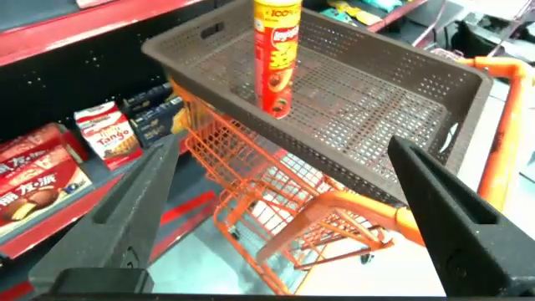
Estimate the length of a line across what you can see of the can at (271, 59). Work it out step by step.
Real span: about 6.0 cm
Endpoints: (255, 59), (296, 59)
Span in pixels = 296 - 255 = 41 px
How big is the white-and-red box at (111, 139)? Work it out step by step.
Real span: about 15.7 cm
Endpoints: (95, 107), (123, 164)
Span in pixels = sqrt((123 - 95)^2 + (164 - 107)^2) = 64 px
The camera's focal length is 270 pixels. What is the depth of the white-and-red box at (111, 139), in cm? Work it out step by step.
Depth = focal length * real span / span in pixels = 270 * 15.7 / 64 = 66.2 cm
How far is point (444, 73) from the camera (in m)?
0.487
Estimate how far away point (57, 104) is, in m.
0.718
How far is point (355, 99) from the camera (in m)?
0.515
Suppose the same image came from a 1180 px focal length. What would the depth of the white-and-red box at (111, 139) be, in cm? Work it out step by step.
Depth = focal length * real span / span in pixels = 1180 * 15.7 / 64 = 289.5 cm
